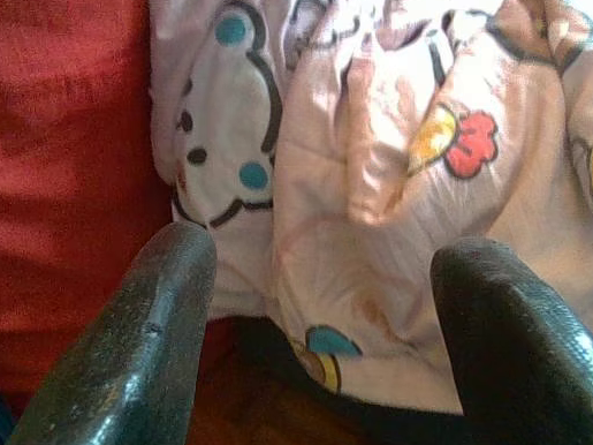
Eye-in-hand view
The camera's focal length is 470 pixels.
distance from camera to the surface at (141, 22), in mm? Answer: Maybe 387mm.
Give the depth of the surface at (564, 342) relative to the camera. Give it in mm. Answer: 62mm or so.
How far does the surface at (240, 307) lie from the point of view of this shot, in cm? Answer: Estimated at 44.3cm.
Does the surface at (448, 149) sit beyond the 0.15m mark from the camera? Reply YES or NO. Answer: YES.
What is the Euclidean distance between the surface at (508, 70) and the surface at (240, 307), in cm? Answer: The distance is about 30.1cm.
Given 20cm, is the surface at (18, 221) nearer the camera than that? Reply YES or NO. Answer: NO.
